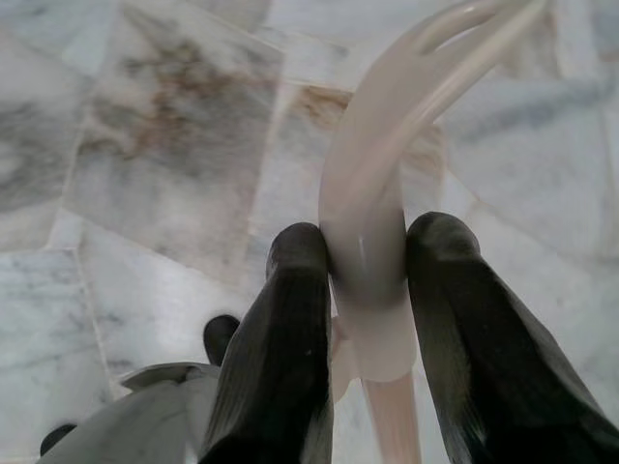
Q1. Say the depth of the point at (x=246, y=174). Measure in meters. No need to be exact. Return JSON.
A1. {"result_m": 0.66}

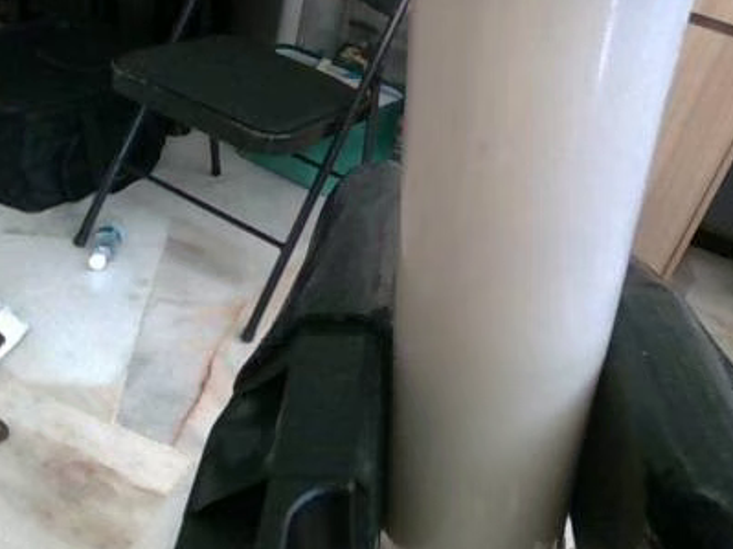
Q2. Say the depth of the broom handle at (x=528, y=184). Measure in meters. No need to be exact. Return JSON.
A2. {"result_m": 0.06}

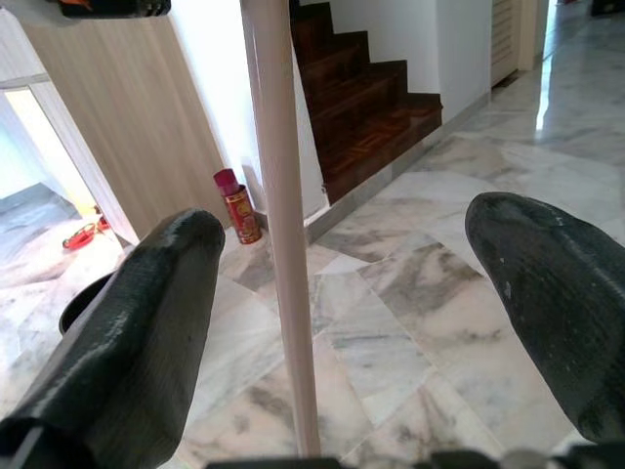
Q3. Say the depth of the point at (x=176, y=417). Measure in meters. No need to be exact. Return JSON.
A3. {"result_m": 0.08}

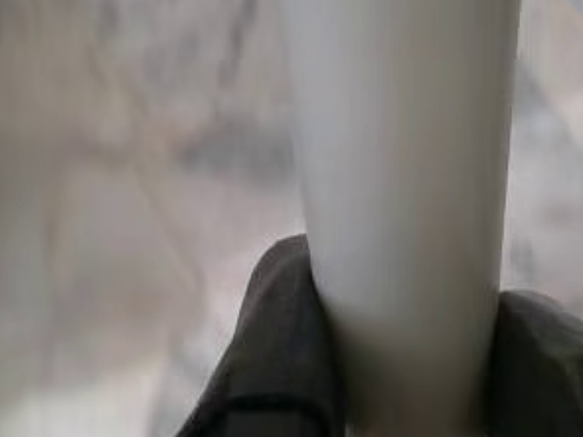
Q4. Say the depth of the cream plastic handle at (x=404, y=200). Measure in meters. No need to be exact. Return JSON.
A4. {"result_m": 0.07}

